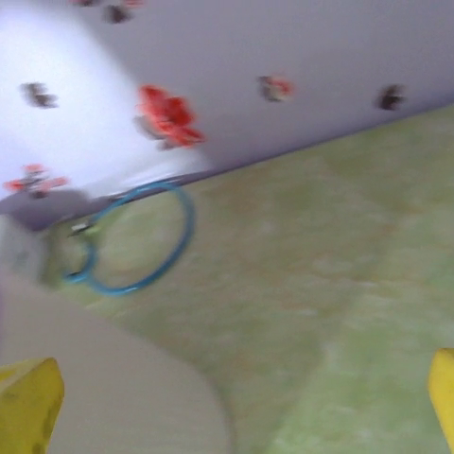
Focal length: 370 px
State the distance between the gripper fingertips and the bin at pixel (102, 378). 7.5 inches.
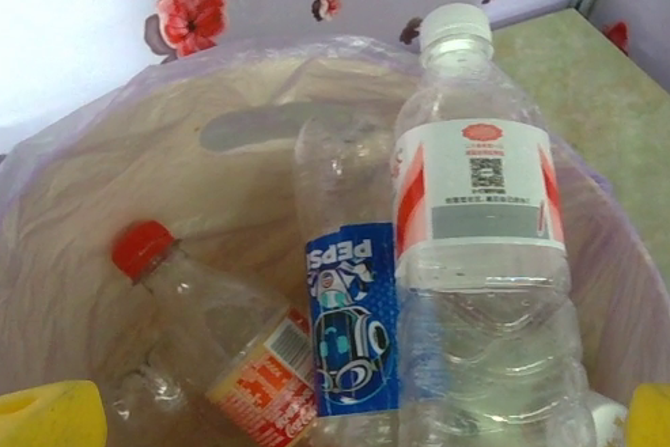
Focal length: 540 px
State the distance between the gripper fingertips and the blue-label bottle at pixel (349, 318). 5.1 inches.
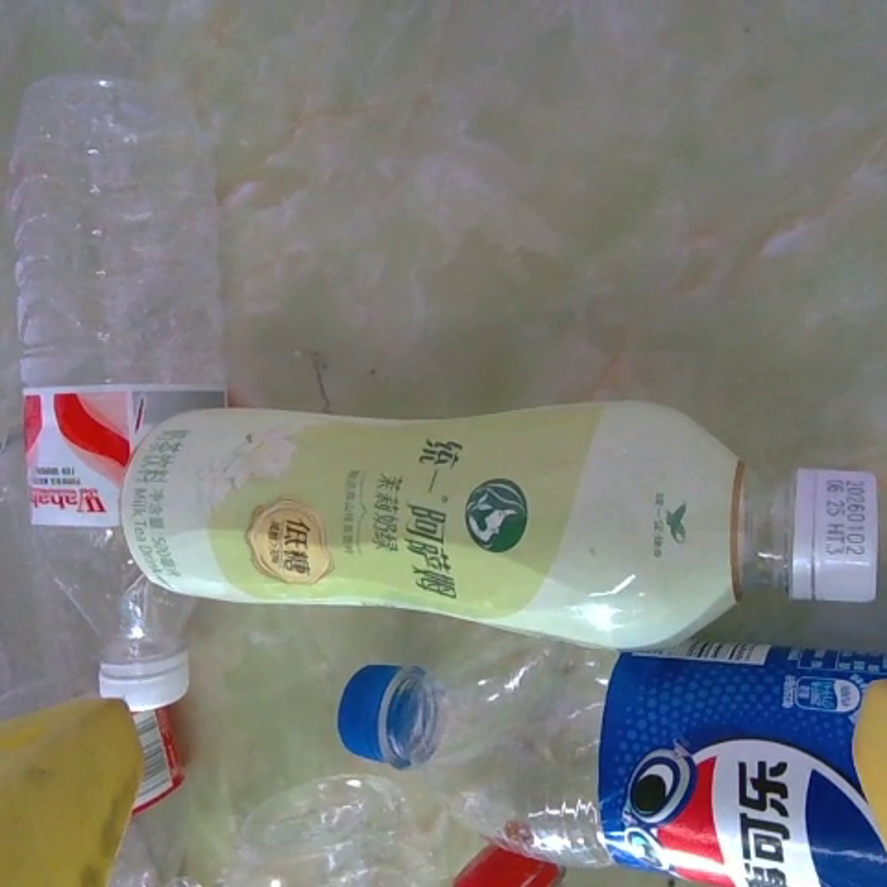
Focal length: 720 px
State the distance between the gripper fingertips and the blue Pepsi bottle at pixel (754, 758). 3.7 inches.
